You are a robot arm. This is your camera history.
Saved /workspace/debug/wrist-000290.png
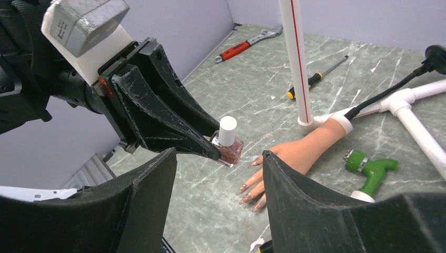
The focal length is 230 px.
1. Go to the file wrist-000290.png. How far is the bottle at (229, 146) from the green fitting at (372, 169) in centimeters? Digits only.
32.4
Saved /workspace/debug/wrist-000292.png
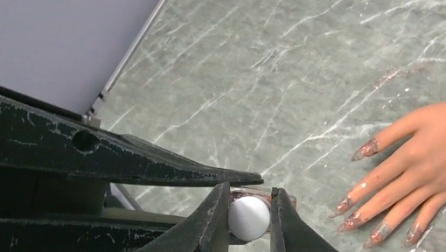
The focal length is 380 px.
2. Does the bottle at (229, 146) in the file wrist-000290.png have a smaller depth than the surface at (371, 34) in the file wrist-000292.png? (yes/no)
Yes.
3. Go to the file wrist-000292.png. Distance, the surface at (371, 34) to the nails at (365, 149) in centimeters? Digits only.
14.9
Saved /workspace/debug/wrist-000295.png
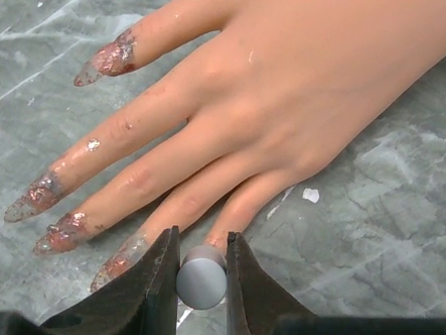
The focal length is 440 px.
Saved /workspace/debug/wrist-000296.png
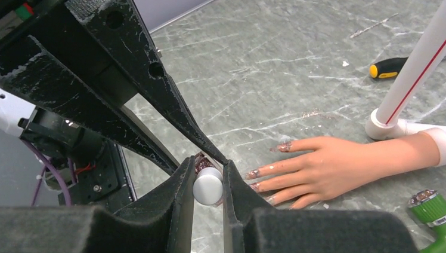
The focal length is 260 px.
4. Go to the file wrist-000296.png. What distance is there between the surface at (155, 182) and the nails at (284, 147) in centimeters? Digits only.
22.3
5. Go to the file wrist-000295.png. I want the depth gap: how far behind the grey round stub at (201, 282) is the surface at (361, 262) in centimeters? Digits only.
5.8
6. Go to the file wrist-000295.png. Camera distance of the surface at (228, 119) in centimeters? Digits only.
16.4
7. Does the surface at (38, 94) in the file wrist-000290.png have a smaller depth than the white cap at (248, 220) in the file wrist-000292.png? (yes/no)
No.
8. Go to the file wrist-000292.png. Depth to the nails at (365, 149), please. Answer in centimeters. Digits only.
36.1
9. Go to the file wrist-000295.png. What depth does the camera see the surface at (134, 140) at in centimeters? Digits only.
17.1
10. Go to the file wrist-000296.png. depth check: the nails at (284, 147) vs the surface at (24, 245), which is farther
nails at (284, 147)
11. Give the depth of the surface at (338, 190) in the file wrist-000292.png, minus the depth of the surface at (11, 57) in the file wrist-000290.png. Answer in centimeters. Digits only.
19.5
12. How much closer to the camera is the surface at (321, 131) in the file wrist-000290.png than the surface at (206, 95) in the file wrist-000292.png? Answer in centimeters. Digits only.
8.5
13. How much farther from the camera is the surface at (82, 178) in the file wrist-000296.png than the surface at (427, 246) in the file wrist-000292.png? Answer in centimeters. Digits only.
11.2
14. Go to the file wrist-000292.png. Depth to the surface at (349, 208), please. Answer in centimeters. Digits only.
35.7
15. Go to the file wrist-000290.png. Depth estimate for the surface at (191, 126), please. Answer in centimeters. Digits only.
24.9
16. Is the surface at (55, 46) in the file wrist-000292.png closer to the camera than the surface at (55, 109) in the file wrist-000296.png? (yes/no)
No.
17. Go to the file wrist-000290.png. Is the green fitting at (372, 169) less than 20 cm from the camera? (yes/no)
No.
